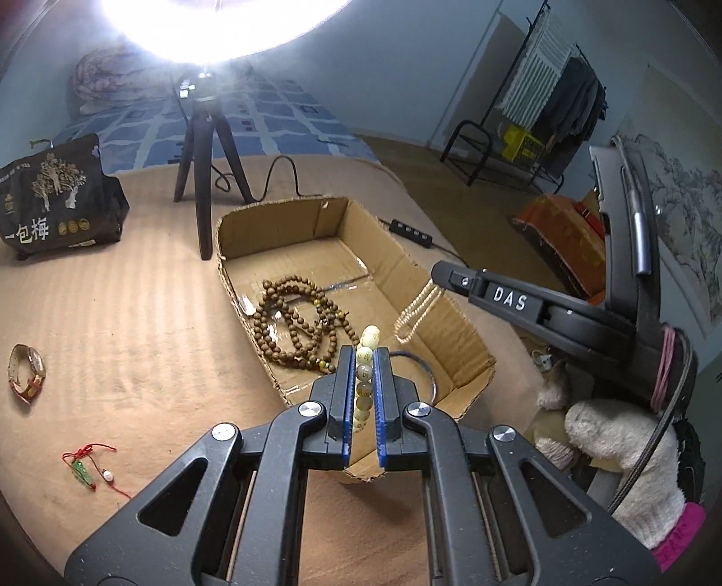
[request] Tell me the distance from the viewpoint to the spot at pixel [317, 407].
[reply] 0.079 metres
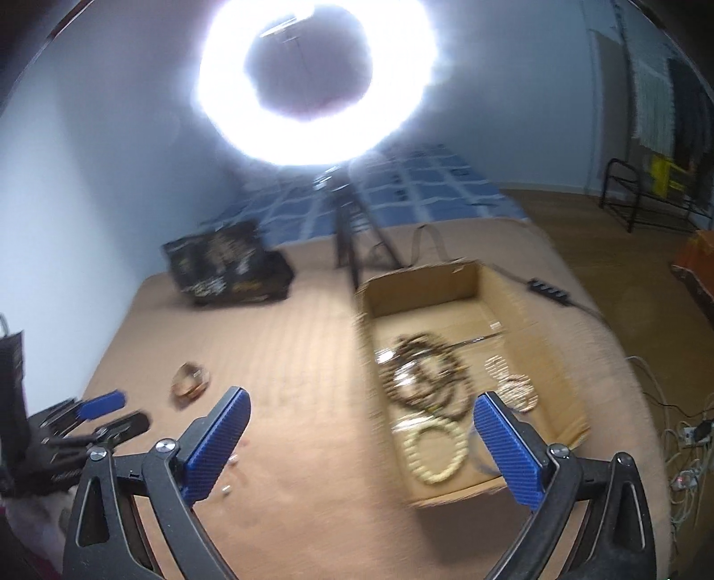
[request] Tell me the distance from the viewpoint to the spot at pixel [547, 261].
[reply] 0.409 metres
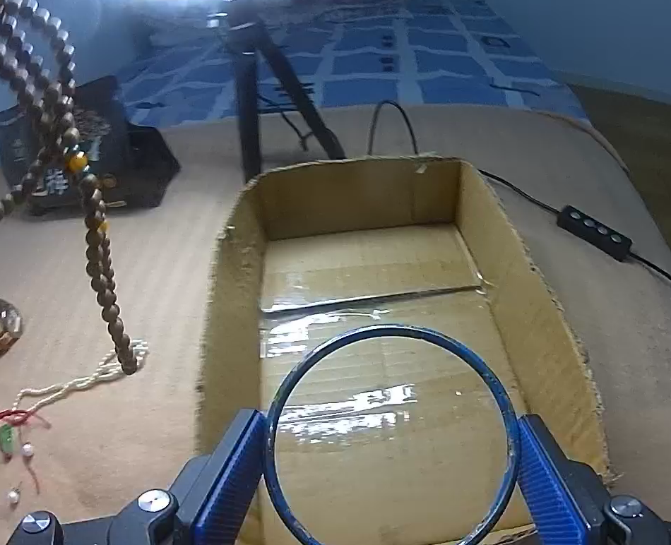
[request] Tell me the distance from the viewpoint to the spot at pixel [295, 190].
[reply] 0.323 metres
